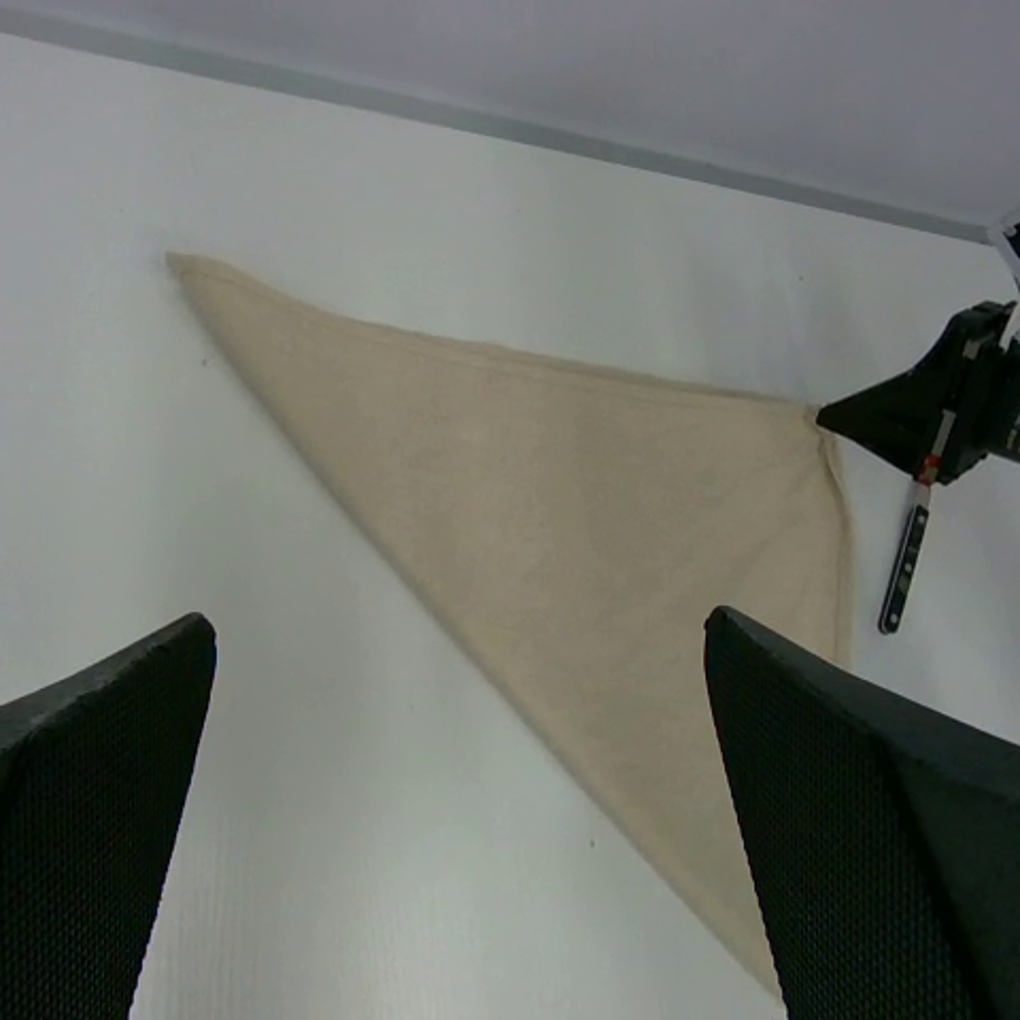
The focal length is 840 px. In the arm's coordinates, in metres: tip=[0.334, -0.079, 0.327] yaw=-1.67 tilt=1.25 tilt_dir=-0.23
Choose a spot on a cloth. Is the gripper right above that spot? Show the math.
Cloth: at (568, 508)
Spot straight below the gripper: (231, 751)
Gap right in the image ≈ 0.202 m
Gap up in the image ≈ 0.159 m
Image right, in the arm's axes = (cos(yaw), sin(yaw)) = (cos(-1.67), sin(-1.67)) = (-0.099, -0.995)
Image up, in the arm's axes = (-sin(yaw), cos(yaw)) = (0.995, -0.099)
Move = gap right · image right + gap up · image up = 0.202 · (-0.099, -0.995) + 0.159 · (0.995, -0.099) = (0.138, -0.217) m
New position = tip + move = (0.334, -0.079) + (0.138, -0.217) = (0.472, -0.296) m
Distance to move = √(0.138² + (-0.217)²) = 0.257 m
Lined up (within 0.02 m)? 0.257 ≥ 0.02, so no
